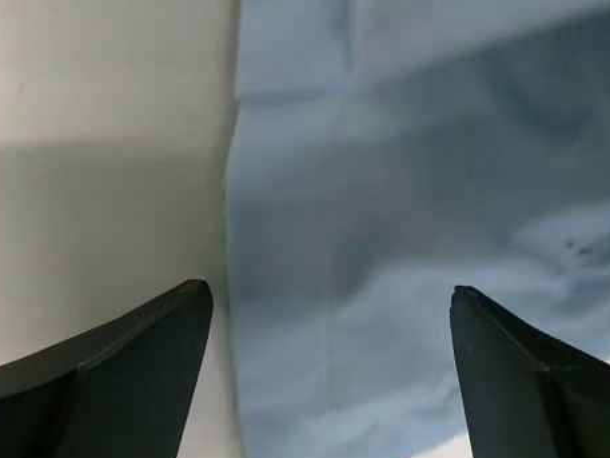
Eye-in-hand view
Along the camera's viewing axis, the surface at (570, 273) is 222 mm out.
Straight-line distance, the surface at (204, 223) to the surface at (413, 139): 72 mm.
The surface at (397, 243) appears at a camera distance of 177 mm.
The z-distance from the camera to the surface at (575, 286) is 227 mm.
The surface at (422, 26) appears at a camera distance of 153 mm.
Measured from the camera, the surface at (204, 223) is 148 mm away.
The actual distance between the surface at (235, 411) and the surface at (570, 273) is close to 155 mm.
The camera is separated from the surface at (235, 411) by 171 mm.
